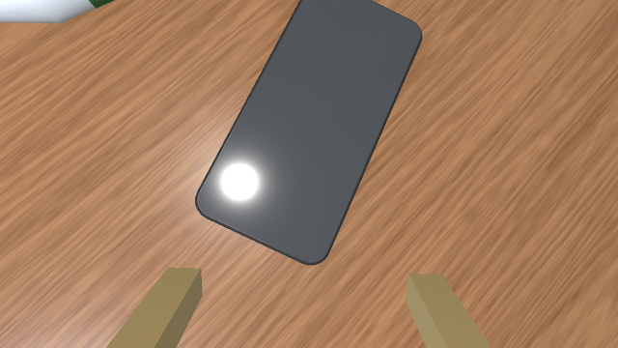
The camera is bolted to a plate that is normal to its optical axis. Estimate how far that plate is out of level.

11 deg

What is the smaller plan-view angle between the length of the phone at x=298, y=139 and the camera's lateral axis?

65 deg

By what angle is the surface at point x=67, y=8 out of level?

82 deg

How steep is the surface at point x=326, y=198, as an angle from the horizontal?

0 deg

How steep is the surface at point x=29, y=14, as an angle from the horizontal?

86 deg

